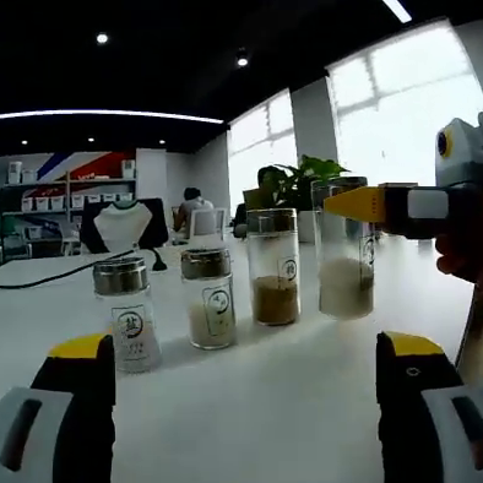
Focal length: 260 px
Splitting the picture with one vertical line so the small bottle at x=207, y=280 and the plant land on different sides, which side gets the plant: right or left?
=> right
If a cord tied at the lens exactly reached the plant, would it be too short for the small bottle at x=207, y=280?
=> no
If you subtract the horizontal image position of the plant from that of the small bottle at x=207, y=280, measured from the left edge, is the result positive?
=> no
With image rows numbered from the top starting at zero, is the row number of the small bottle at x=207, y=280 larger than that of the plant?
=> yes
